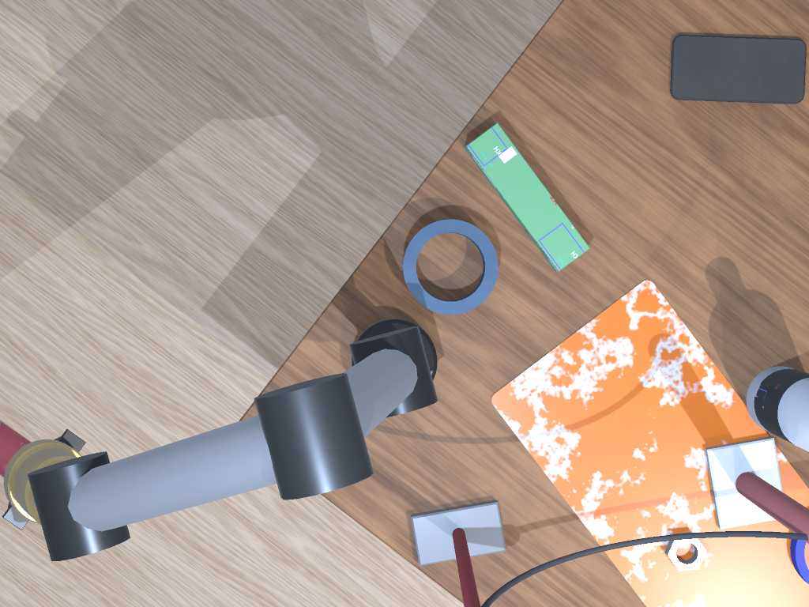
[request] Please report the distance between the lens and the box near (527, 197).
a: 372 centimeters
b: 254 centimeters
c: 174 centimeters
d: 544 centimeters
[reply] c
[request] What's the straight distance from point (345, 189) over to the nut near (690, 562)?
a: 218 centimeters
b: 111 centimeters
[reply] b
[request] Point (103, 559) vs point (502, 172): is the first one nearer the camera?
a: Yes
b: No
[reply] b
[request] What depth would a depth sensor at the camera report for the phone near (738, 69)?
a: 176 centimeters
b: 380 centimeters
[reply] a
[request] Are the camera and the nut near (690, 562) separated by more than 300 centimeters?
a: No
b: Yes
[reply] a
